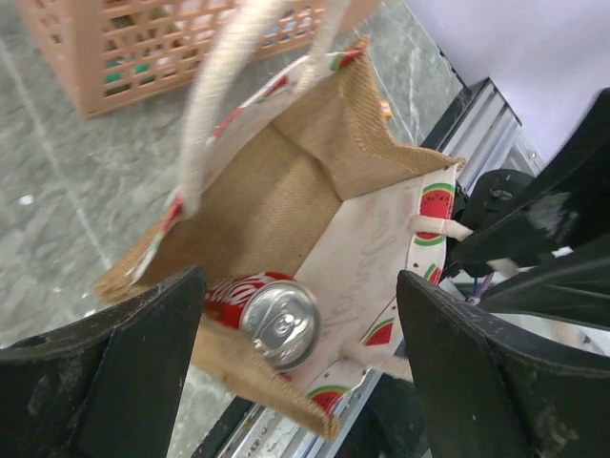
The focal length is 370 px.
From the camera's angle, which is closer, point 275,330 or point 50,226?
point 275,330

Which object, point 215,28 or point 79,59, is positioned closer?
point 79,59

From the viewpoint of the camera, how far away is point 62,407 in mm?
64

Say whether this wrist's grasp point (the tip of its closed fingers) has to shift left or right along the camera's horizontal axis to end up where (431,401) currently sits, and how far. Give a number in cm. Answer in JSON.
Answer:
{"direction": "right", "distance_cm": 3.7}

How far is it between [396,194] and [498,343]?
231 mm

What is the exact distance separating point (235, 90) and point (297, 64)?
0.165 metres

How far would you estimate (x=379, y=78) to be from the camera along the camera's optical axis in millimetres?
447

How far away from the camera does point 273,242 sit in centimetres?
34.8

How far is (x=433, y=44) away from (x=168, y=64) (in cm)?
37.8

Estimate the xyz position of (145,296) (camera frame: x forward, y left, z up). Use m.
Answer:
(0.110, 0.047, -0.019)

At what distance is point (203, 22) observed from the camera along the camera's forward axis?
259 millimetres

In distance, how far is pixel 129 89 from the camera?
28.8cm

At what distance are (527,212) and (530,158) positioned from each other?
1.417ft

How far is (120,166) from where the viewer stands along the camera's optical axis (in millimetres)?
299

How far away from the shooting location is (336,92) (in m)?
0.261

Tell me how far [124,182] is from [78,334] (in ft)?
0.798

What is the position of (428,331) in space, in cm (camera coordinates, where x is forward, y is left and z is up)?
(11.4, -3.8, -3.1)

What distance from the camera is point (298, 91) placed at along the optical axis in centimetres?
23.6

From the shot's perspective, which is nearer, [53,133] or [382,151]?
[382,151]

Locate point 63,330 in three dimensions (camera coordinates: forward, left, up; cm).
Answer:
(8.6, 5.6, -2.3)

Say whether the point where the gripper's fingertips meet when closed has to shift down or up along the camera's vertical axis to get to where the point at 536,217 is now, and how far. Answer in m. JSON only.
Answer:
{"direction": "up", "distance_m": 0.027}

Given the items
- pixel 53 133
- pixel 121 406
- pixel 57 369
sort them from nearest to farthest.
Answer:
1. pixel 57 369
2. pixel 121 406
3. pixel 53 133

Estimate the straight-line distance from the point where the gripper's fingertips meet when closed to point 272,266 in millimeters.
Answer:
199

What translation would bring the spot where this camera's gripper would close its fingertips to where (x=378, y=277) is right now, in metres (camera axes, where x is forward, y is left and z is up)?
(0.122, -0.053, -0.014)

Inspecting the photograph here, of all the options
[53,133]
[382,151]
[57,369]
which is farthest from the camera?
[53,133]

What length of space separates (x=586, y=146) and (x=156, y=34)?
262 millimetres

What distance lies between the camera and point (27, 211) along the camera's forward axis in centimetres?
26.5
